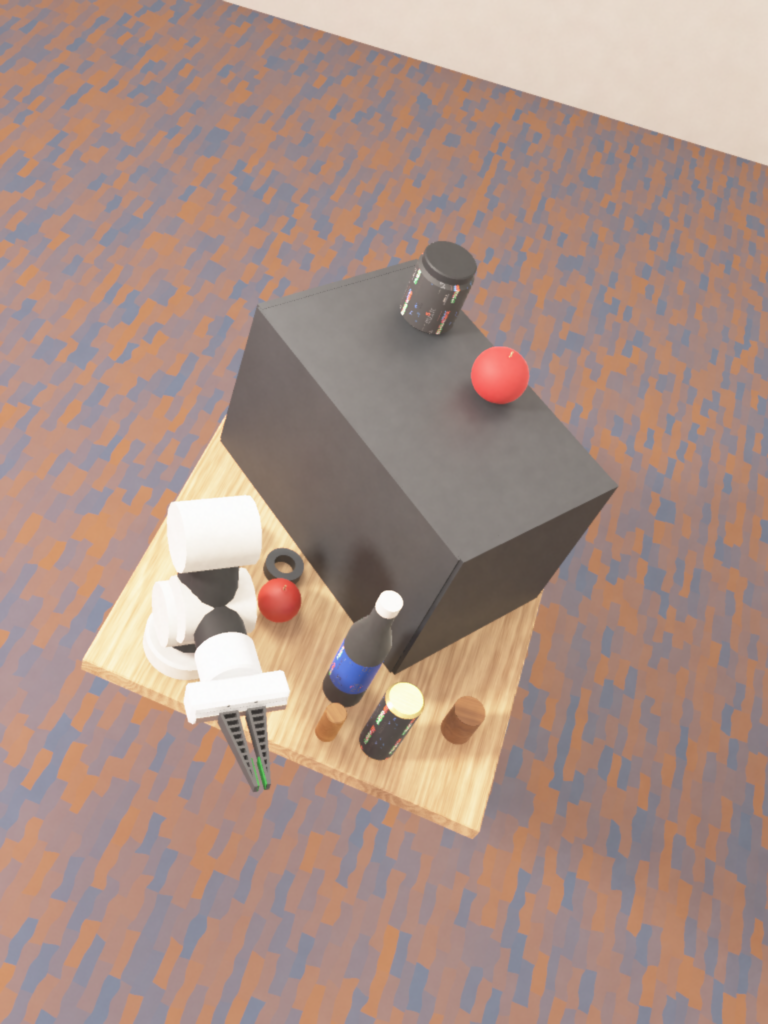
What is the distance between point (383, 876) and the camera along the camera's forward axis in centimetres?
223.7

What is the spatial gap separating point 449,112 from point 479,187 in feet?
1.301

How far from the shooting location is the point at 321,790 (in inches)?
90.82

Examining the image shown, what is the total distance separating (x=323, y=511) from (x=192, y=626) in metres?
0.298

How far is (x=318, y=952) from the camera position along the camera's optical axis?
6.933 feet

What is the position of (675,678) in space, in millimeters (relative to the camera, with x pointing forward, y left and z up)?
(2746, -702, -401)

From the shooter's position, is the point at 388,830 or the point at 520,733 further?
the point at 520,733

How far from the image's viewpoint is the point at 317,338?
1.576m

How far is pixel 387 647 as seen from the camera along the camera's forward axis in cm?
147.9

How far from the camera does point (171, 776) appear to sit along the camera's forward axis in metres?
2.233

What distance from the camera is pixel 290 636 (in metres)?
1.623

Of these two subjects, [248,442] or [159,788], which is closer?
[248,442]

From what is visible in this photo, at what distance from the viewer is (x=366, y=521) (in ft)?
5.076

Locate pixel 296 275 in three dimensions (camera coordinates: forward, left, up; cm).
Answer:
(321.4, 24.7, 66.6)

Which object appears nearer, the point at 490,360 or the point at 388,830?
the point at 490,360

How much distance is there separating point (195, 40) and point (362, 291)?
8.211 feet

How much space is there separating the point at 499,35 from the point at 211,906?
3.152 metres
